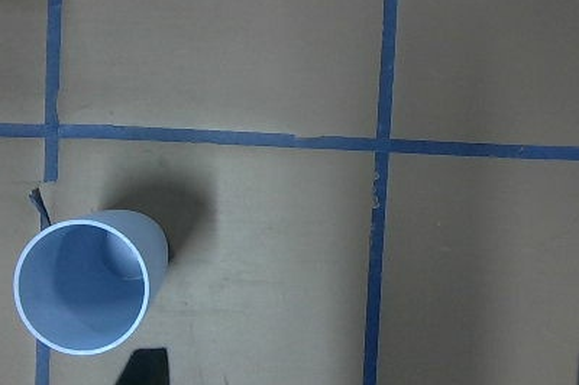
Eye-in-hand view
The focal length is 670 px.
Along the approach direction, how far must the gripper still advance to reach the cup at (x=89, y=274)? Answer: I'd say 30.0 centimetres.
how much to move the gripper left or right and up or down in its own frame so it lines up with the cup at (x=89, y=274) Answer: Move the gripper 17.1 centimetres left and 7.9 centimetres down.
